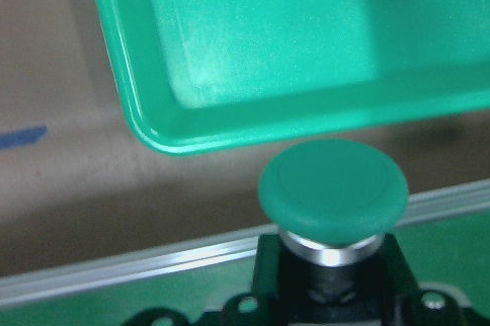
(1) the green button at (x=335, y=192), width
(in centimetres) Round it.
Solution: about 4cm
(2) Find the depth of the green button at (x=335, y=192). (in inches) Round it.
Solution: about 5in
